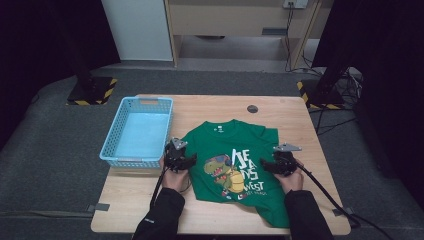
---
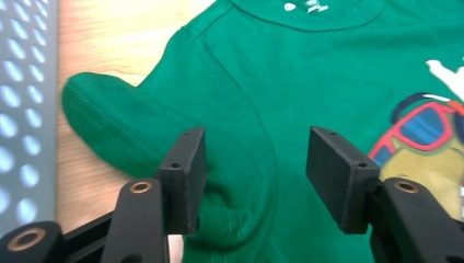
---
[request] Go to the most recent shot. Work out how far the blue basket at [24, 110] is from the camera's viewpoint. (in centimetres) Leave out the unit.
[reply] 10.6
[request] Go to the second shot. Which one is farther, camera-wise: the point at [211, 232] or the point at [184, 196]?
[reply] point at [211, 232]
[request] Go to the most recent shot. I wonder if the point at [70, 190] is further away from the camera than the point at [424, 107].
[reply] Nope.
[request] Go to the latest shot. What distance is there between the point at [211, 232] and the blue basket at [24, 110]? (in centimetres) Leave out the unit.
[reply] 9.9
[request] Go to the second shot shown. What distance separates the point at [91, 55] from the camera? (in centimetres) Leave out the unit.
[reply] 16.5
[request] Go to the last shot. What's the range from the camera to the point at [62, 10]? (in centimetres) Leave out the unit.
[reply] 18.8
